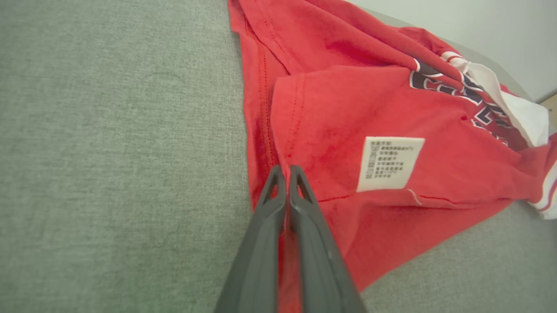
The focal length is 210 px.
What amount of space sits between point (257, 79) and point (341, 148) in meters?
0.073

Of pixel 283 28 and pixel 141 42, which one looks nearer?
pixel 141 42

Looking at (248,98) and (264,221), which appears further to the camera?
(248,98)

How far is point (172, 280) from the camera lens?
91 mm

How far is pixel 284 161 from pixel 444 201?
0.127m

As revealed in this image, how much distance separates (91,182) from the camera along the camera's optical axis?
94mm

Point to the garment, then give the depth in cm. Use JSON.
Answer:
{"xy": [348, 131], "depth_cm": 14.6}

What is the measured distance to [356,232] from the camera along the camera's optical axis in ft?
0.410

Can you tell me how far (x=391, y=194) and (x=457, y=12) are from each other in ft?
2.306

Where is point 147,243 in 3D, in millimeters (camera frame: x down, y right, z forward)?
(35, -59, 93)

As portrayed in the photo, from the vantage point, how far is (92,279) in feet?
0.270

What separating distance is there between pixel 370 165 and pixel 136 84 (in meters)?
0.138

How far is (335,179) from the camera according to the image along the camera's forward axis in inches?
5.21

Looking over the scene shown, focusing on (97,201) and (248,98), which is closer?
(97,201)

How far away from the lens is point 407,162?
107 mm

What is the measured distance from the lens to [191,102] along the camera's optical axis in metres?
0.124

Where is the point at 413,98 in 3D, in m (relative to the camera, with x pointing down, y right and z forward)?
(-0.064, 0.127, 0.194)

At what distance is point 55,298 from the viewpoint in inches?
3.01
